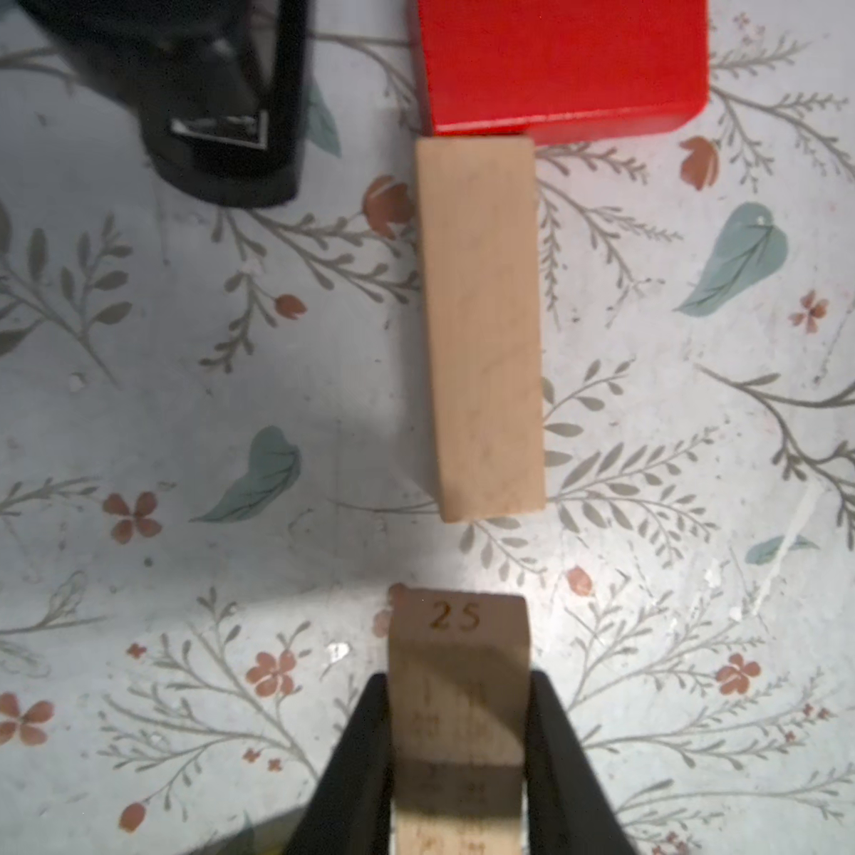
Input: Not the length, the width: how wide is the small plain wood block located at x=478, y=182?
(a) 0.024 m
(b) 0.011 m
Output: (a)
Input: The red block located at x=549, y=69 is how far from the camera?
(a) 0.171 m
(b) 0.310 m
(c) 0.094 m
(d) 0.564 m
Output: (c)
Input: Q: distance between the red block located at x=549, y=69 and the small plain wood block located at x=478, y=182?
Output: 0.024 m
